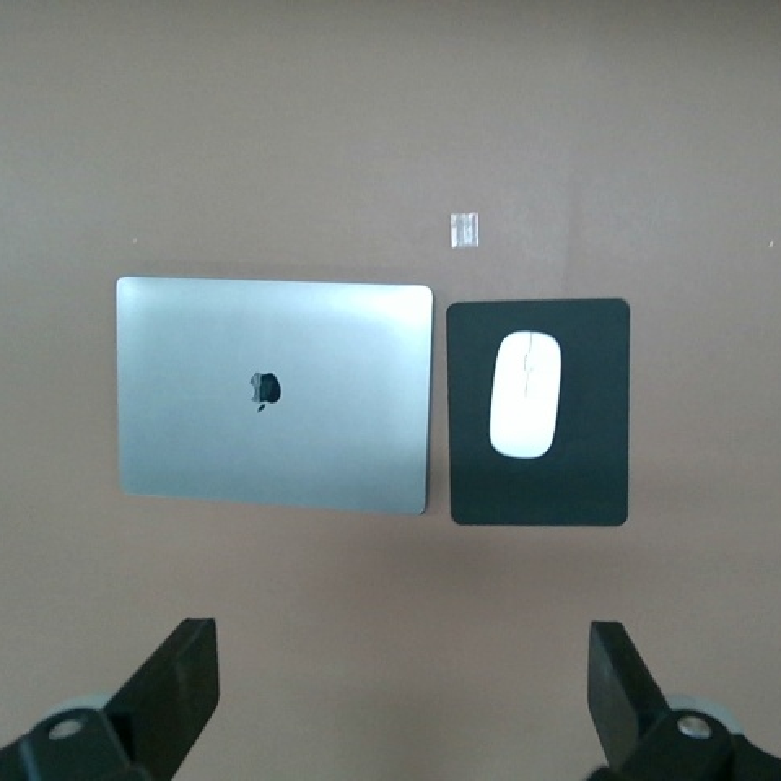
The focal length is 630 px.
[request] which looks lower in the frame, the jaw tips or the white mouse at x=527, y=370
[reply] The jaw tips
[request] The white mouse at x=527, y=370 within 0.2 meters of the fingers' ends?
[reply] No
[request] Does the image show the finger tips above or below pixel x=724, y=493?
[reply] Below
